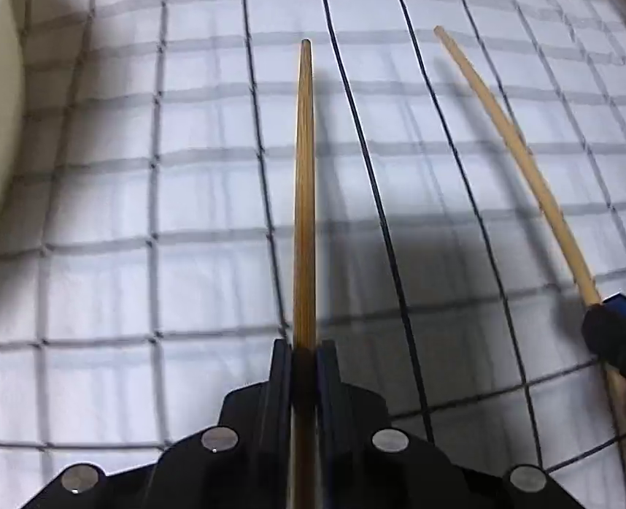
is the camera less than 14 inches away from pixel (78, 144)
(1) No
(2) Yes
2
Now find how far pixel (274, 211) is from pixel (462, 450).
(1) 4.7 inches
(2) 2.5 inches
1
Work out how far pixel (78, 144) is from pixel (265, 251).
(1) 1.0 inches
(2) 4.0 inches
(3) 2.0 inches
2
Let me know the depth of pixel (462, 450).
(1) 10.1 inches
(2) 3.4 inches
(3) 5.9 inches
3
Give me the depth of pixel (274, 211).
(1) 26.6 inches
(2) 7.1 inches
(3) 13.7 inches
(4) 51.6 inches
2
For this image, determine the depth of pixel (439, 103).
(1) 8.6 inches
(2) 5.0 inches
1
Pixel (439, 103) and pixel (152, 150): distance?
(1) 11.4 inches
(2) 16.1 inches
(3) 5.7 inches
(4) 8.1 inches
3
